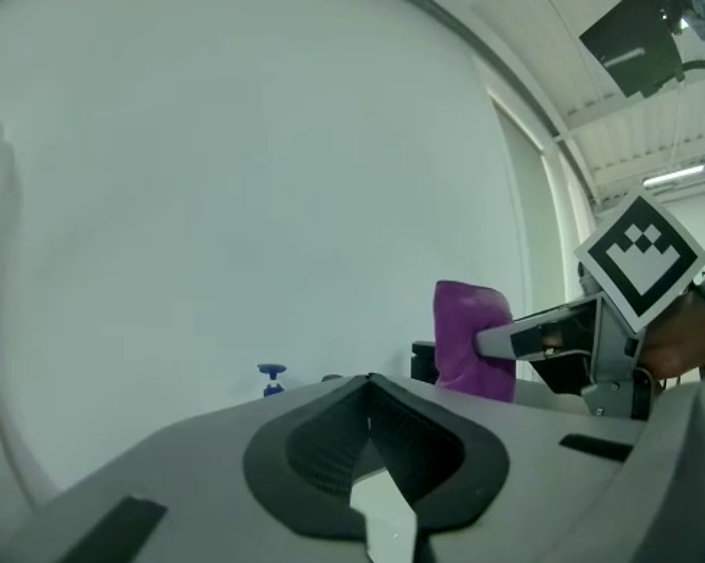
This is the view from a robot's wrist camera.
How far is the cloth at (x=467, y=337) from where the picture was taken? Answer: The depth is 18.8 centimetres.
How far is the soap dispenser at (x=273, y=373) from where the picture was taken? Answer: The depth is 28.6 centimetres.
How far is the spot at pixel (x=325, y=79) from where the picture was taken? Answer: The depth is 39.6 centimetres.
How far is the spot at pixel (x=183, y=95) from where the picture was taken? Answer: The depth is 26.8 centimetres.
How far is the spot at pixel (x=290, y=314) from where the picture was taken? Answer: The depth is 35.1 centimetres.
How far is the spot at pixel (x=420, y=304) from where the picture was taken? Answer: The depth is 47.0 centimetres.
